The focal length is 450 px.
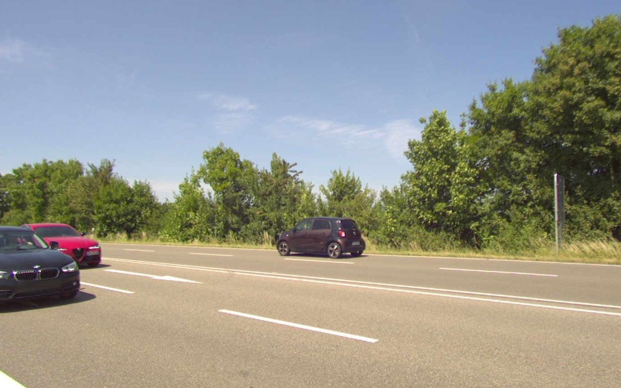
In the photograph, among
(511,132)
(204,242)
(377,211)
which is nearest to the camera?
(511,132)

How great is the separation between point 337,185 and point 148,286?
19343 mm

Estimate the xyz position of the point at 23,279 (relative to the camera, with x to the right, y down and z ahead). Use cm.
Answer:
(-552, 159, 858)

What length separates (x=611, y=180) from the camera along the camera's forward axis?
61.0ft

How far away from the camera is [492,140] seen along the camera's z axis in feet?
68.5

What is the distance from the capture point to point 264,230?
28794mm

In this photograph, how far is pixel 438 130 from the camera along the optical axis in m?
22.9

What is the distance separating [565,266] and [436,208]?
8.48 meters

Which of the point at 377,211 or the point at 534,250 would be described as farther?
the point at 377,211

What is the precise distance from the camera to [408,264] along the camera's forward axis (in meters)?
14.4

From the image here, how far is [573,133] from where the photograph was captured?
17840 millimetres

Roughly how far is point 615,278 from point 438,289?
14.6 ft

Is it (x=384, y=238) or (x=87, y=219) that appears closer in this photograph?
(x=384, y=238)

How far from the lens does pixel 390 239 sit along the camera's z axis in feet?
52.8

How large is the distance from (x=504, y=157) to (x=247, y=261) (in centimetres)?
1225

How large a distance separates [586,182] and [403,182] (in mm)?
8189

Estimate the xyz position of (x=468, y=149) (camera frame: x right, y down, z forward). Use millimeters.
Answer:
(7685, -2106, 22130)

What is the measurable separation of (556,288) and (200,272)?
358 inches

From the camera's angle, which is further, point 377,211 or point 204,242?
point 204,242

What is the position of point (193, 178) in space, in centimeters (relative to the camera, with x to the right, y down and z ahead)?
(-850, -108, 3283)

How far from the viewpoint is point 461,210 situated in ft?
69.8

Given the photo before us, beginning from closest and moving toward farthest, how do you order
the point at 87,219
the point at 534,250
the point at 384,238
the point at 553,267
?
the point at 553,267 → the point at 384,238 → the point at 534,250 → the point at 87,219

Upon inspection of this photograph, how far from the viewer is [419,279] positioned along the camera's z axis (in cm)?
1078
